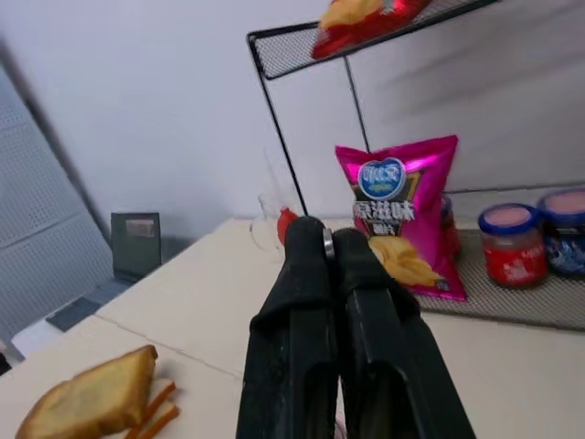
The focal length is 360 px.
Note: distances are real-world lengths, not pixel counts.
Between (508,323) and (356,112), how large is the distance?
0.36 m

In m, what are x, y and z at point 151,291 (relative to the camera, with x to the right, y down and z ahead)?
(-0.265, 0.137, 0.696)

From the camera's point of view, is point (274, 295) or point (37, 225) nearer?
point (274, 295)

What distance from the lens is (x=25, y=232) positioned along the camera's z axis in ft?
4.32

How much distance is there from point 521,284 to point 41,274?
1.53 metres

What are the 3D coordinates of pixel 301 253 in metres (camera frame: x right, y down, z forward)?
(0.003, 0.008, 0.083)

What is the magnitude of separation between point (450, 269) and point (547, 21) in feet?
0.95

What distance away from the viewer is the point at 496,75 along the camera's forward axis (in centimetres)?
43.9

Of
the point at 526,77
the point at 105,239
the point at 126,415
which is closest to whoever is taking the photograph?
the point at 126,415

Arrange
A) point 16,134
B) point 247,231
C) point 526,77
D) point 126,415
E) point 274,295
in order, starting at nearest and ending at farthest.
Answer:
point 274,295, point 126,415, point 526,77, point 247,231, point 16,134

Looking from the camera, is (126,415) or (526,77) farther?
(526,77)

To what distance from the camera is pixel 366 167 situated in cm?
40.1

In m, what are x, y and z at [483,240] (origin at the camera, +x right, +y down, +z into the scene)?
(0.214, 0.021, 0.392)

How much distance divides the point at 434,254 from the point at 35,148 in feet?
4.93

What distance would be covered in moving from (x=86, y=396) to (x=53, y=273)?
3.936 feet

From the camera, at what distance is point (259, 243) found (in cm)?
73.0

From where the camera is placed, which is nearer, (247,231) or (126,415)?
(126,415)

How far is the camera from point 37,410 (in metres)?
0.40

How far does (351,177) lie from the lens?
1.356ft

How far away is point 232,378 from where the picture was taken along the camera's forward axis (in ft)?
1.34

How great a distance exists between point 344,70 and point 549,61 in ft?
0.84

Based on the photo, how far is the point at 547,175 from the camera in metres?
0.46

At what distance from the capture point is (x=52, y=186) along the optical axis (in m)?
1.38
